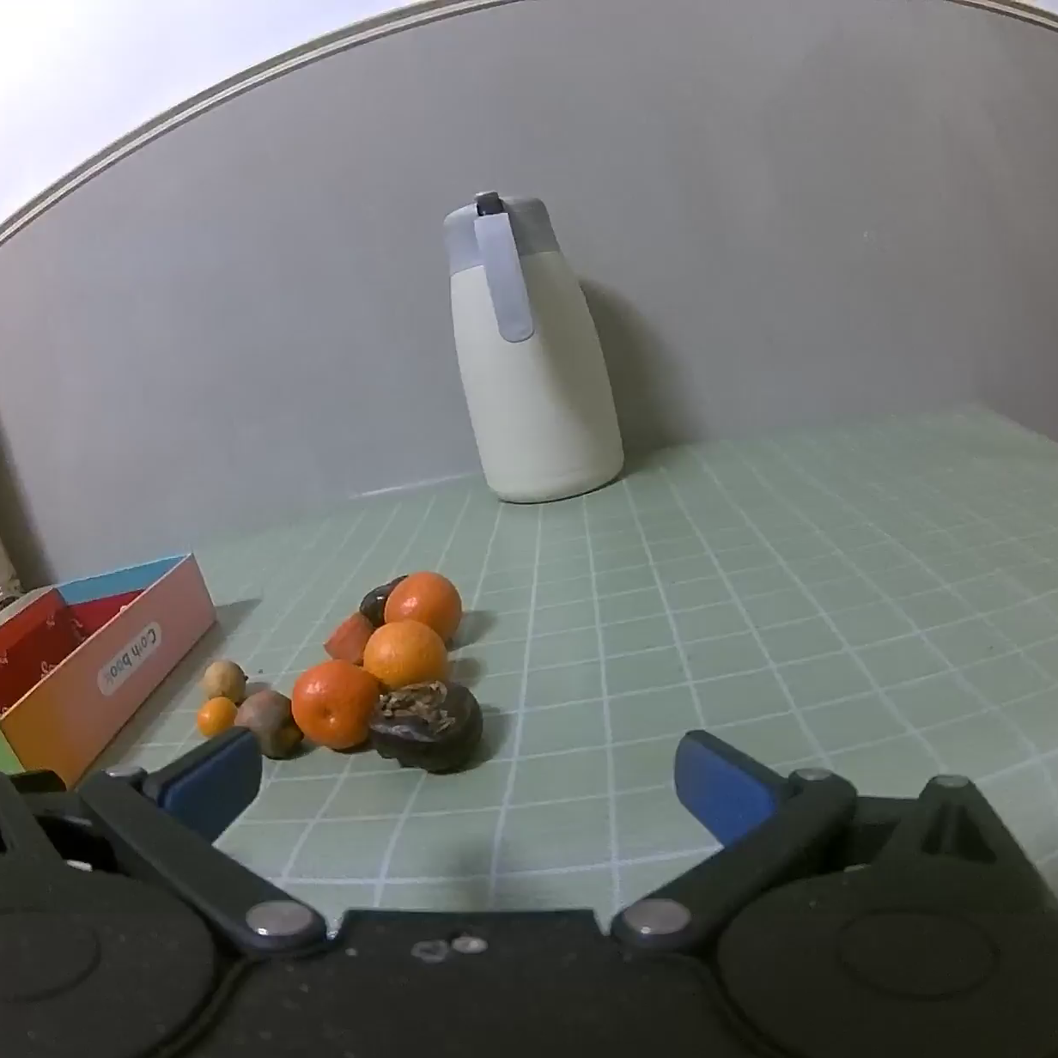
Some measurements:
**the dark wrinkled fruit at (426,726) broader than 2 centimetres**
Yep

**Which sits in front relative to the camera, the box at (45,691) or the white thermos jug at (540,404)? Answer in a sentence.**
Looking at the box at (45,691) and the white thermos jug at (540,404), what sits nearer the lens is the box.

